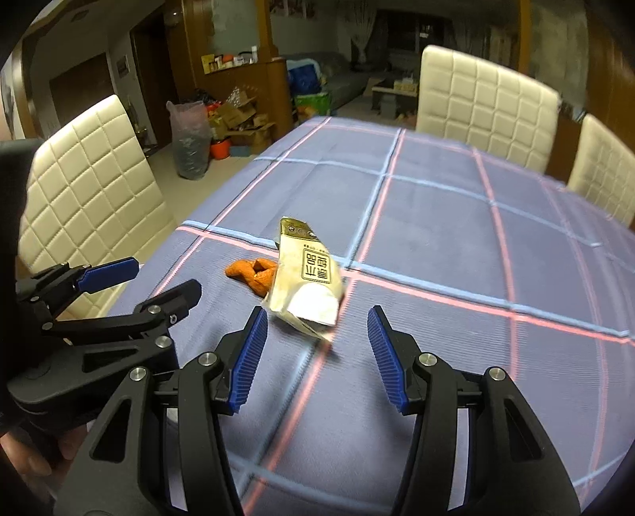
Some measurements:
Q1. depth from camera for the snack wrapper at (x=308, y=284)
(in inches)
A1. 6.3 in or so.

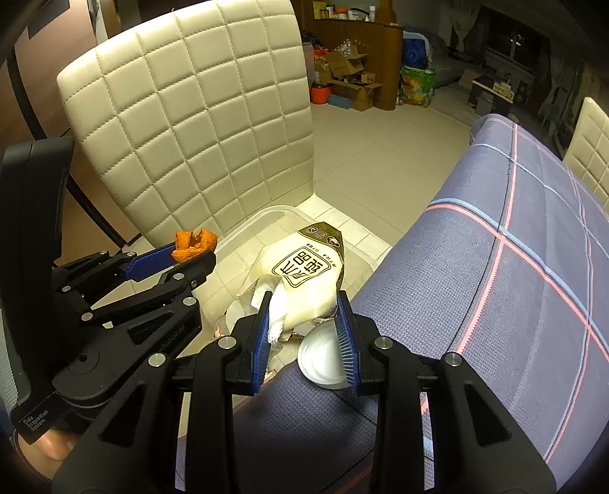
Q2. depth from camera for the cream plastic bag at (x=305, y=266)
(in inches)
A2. 4.5 in or so.

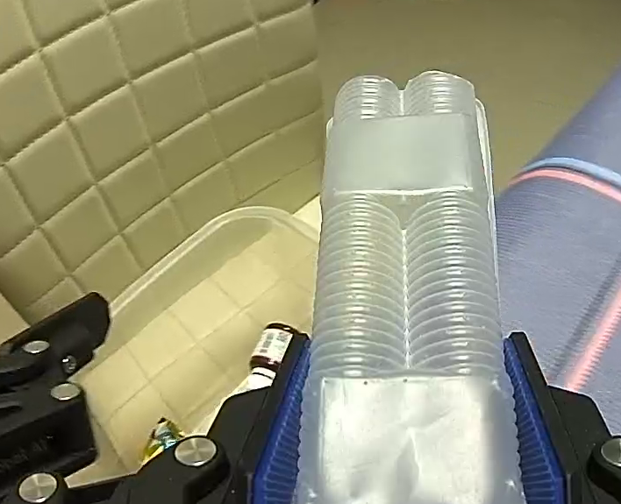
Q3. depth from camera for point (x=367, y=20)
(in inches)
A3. 76.0 in or so.

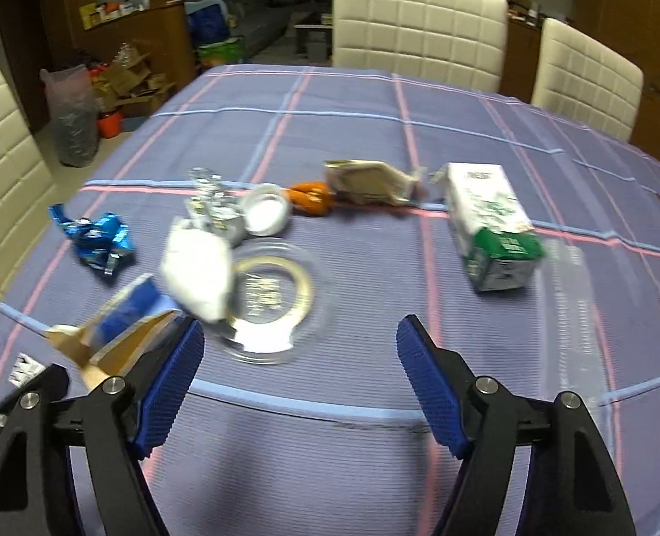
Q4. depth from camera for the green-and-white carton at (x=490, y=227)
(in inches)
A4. 7.8 in or so.

